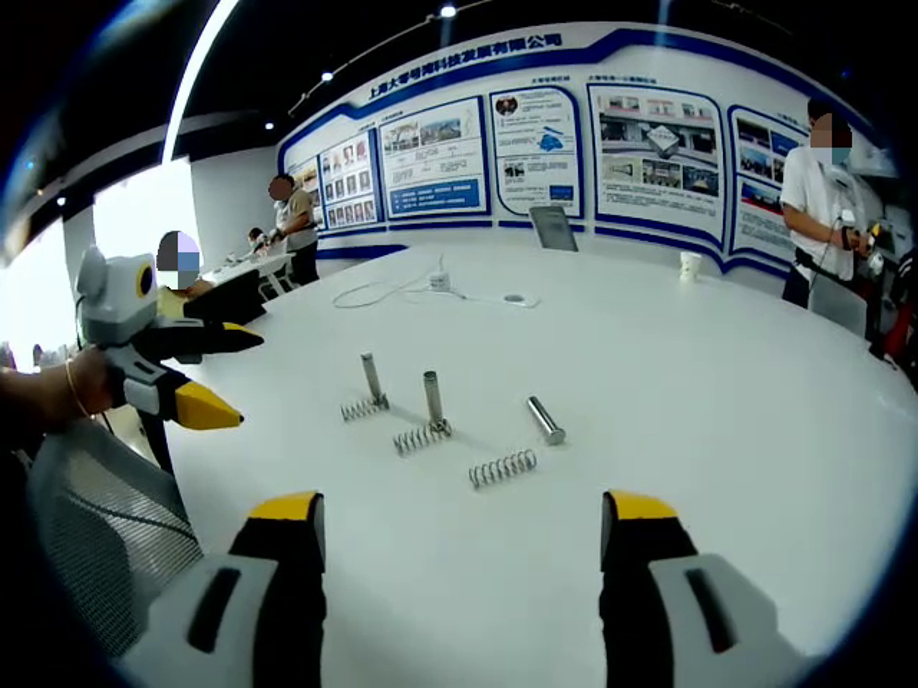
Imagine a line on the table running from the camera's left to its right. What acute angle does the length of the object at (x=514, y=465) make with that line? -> 18°
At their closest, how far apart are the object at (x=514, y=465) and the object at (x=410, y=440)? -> 2 inches
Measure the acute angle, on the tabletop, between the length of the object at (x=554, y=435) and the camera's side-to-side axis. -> 73°
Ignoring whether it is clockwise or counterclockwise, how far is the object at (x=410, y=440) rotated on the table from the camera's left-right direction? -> 29°
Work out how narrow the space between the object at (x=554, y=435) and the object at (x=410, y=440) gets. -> 3 inches
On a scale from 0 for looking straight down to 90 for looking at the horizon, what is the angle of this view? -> 63°
